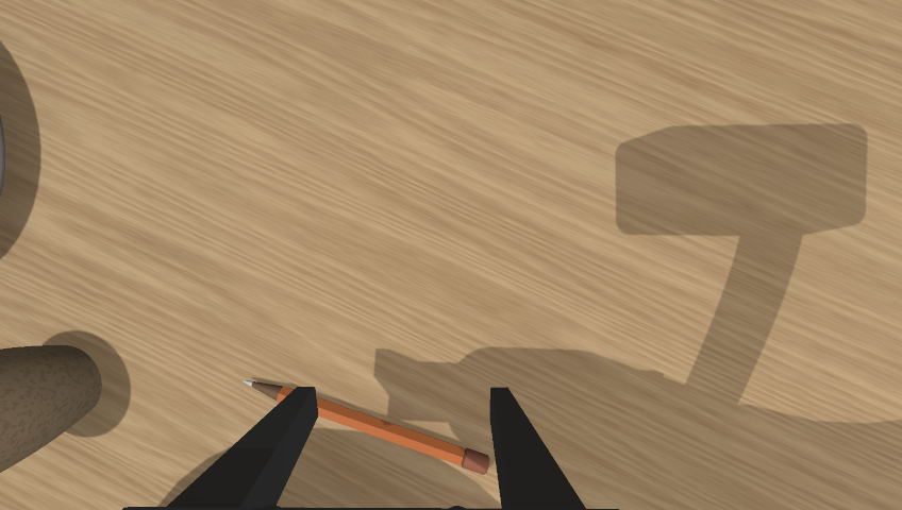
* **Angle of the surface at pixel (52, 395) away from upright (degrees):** 9
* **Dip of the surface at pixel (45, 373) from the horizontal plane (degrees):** 80
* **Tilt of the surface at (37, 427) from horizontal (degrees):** 84
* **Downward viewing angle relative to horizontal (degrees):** 83
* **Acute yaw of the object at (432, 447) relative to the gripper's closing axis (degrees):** 16
